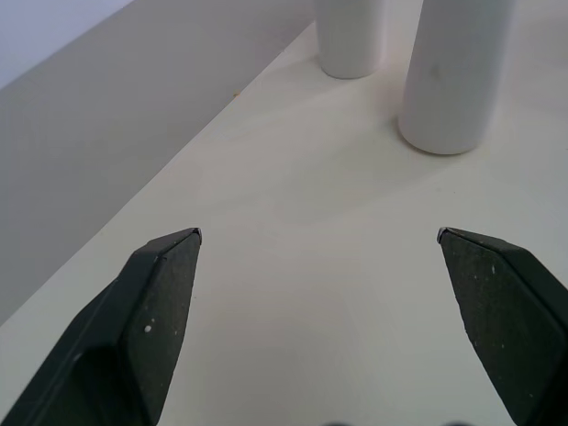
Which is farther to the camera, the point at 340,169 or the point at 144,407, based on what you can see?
the point at 340,169

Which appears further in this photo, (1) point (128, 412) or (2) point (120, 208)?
(2) point (120, 208)

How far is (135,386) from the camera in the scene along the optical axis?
0.203 feet

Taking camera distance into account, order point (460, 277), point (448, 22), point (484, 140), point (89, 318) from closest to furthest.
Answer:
point (89, 318) < point (460, 277) < point (448, 22) < point (484, 140)

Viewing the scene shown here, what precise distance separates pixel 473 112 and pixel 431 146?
4.0cm

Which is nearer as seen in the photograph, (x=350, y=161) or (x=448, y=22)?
(x=448, y=22)

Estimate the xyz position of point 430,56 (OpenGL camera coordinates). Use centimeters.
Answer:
(10.1, 10.8, -24.7)

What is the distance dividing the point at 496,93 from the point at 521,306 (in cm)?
24.7

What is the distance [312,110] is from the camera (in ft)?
1.227

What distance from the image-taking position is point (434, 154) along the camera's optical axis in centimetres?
31.0

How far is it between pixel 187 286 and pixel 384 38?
1.212 feet

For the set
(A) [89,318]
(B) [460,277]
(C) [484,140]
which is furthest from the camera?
(C) [484,140]

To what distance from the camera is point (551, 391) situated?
62 mm

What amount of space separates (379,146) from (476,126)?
0.261ft

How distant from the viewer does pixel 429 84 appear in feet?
0.856

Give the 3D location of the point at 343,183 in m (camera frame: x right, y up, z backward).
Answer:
(0.051, 0.025, -0.309)

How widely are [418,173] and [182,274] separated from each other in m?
0.260

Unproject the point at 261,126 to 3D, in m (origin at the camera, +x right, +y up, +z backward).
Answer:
(-0.024, 0.089, -0.374)

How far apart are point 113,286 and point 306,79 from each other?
0.383 meters

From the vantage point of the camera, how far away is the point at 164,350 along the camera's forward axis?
7.3cm

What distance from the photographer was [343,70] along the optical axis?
386 millimetres

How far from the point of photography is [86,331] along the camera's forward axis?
0.059m

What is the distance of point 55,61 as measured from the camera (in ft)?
1.839
